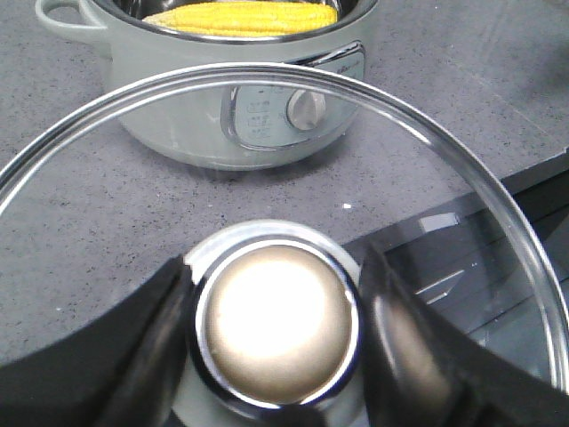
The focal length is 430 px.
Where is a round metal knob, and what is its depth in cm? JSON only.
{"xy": [307, 106], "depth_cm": 31.5}
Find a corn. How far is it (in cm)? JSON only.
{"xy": [214, 18], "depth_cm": 40.5}
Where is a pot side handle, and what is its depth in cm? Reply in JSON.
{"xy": [92, 33], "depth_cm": 30.8}
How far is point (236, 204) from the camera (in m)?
0.366
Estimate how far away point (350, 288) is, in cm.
11.0
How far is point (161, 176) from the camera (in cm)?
38.3
